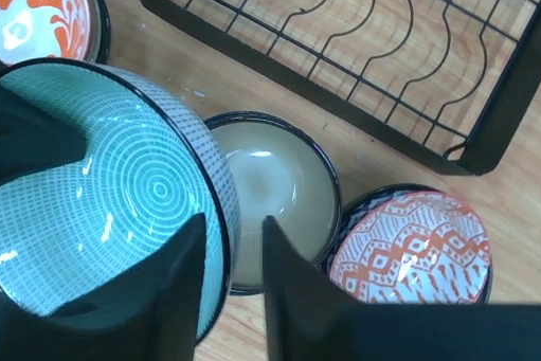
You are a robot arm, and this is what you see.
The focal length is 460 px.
**Question:** For alignment with the blue-patterned bowl at x=72, y=222, what lateral step should the arm take? Roughly is fine. Tell me briefly.
**Answer:** Looks like 7 cm left.

**Question:** Going 0.99 cm along the direction the fingers point: short of the blue-patterned bowl at x=72, y=222 still?
**Answer:** Yes.

